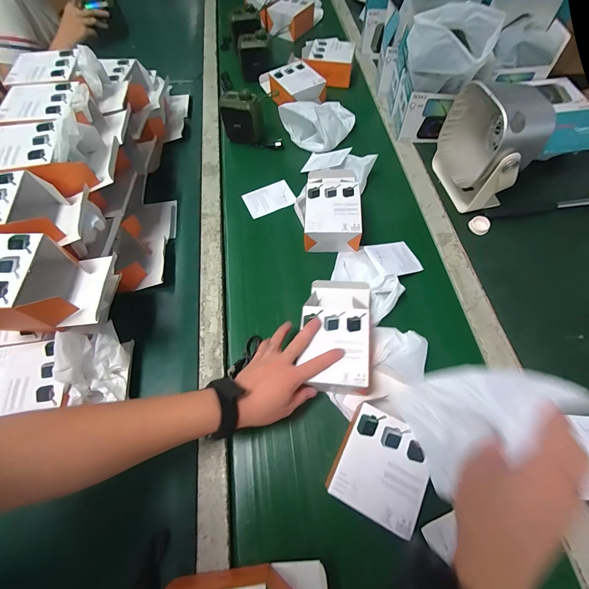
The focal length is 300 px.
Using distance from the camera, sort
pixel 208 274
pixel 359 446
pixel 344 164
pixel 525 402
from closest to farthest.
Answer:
pixel 525 402
pixel 359 446
pixel 208 274
pixel 344 164

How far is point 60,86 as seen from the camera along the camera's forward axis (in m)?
0.485

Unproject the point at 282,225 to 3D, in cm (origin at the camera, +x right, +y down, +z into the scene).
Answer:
(-2.4, -13.9, 60.9)

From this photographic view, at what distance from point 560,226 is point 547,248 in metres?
0.054

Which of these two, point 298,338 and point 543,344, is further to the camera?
point 543,344

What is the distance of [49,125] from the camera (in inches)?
17.60

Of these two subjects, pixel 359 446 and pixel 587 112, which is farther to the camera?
pixel 587 112

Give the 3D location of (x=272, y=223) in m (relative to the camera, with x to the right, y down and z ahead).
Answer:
(-0.044, -0.144, 0.610)

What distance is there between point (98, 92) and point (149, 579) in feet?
2.497

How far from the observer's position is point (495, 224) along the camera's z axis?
574 mm

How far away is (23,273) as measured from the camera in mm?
336

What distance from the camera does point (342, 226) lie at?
511 mm

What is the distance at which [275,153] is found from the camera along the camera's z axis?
70.1 centimetres

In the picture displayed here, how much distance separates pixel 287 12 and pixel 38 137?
0.845 metres

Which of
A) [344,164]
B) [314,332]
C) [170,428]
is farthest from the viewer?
[344,164]

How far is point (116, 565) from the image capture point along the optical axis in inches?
14.92

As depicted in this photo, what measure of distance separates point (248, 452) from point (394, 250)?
408 mm

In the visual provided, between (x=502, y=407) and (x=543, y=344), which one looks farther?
(x=543, y=344)

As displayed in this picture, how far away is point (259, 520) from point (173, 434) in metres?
0.193

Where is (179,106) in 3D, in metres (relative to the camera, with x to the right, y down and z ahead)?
(-0.298, -0.486, 0.783)

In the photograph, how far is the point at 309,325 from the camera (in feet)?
1.393

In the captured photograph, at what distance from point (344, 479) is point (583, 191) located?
0.707 meters

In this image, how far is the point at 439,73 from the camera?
546mm
